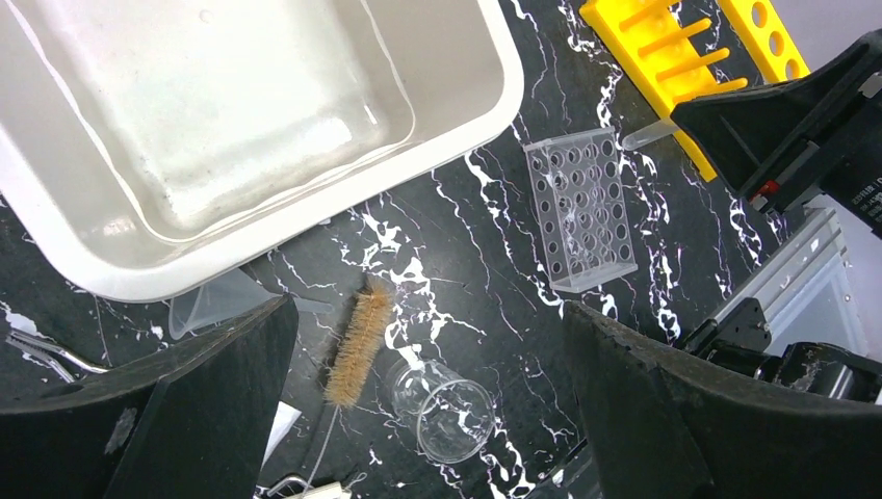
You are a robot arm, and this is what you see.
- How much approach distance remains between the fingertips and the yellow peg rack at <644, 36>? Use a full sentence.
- Moving straight along its axis, the tool tip reaches the level of the yellow peg rack at <644, 36> after 14.0 inches.
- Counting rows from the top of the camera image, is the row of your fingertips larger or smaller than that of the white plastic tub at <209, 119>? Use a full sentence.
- The row number is larger for the fingertips.
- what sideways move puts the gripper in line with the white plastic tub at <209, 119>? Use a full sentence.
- Measured left/right from the fingertips, the white plastic tub sits 5.7 inches left.
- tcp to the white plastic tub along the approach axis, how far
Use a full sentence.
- Depth-wise, along the approach, the white plastic tub lies in front of the fingers by 6.9 inches.
